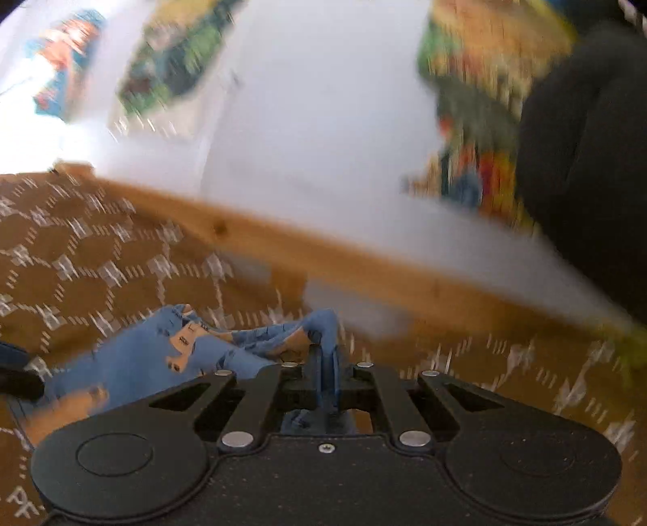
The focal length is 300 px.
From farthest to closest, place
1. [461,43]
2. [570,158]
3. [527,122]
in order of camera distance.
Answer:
1. [461,43]
2. [527,122]
3. [570,158]

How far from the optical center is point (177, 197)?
39.7cm

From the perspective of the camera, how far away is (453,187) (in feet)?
1.220

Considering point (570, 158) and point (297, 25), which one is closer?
point (570, 158)

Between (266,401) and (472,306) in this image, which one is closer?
(266,401)

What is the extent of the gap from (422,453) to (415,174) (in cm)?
38.3

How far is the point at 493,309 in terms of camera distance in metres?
0.323

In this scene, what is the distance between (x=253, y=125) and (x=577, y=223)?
42.4 cm

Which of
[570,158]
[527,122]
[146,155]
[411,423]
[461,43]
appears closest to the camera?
[411,423]

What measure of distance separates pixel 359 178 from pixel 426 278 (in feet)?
0.533

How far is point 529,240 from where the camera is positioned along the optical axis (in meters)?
0.360

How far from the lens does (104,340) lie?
0.267 metres

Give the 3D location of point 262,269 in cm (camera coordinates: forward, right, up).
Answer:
(37.6, -8.1, 0.9)

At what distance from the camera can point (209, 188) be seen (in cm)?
43.8

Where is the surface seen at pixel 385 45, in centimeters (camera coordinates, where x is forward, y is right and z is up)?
(34.1, 8.6, 33.8)

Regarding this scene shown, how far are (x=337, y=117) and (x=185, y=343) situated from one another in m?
0.355

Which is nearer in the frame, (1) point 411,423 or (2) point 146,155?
(1) point 411,423

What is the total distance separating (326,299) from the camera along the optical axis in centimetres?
36.9

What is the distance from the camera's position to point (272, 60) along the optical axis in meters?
0.376

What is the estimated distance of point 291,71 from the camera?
0.376 meters

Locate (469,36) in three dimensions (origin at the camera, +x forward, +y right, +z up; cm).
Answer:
(30.9, 21.6, 36.2)

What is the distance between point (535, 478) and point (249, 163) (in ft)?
1.509

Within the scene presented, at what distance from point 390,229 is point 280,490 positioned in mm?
380
